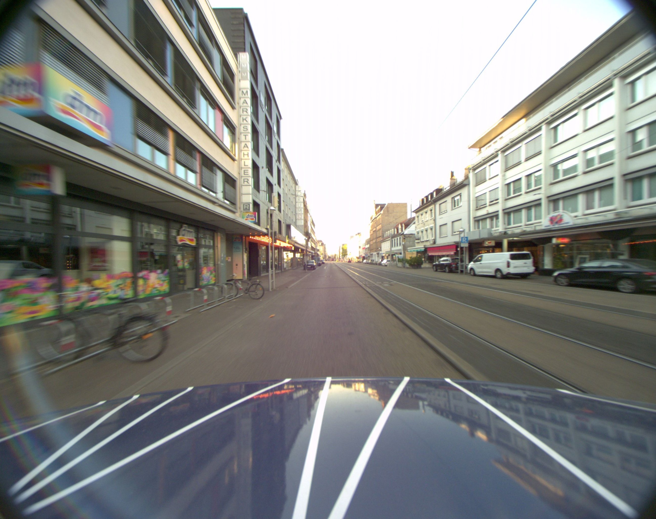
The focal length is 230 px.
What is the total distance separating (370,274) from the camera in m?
22.4

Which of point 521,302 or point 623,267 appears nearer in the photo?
point 521,302

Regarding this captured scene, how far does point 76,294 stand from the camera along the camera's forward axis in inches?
236

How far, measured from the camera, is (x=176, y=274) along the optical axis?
11447 millimetres

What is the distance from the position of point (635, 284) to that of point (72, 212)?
19.7m

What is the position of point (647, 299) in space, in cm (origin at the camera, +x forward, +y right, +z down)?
(894, 1235, 144)

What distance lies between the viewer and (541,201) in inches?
715

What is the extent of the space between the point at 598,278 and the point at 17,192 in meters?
19.5

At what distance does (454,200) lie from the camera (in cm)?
3093

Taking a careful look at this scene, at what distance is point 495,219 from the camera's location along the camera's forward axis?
23.6m

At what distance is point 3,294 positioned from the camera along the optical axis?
4662 mm

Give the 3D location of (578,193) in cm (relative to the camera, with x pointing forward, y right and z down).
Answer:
(1560, 1690, -460)

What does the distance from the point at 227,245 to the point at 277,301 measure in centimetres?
896

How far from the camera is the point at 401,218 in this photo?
7441cm

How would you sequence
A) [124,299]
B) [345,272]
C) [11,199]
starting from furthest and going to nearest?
[345,272] → [124,299] → [11,199]

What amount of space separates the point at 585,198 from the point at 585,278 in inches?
314

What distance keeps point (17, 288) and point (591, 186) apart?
25634mm

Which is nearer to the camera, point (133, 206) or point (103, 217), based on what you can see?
point (103, 217)

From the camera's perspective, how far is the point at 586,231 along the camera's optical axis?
1352 cm

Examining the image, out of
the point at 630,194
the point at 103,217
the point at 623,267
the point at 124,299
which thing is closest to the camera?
the point at 103,217

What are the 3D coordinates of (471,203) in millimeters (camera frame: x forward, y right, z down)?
(26838, 16608, -6751)

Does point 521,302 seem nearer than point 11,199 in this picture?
No

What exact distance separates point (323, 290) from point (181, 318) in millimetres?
7078
